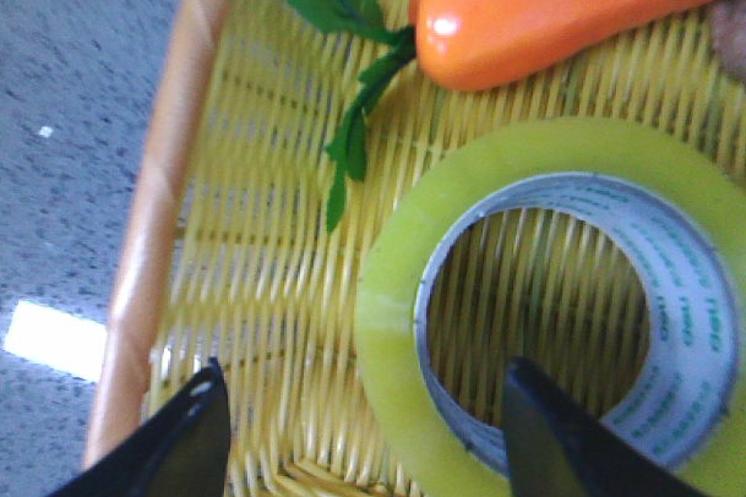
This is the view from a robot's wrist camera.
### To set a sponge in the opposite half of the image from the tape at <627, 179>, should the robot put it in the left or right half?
left

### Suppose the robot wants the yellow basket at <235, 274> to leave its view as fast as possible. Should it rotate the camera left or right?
right

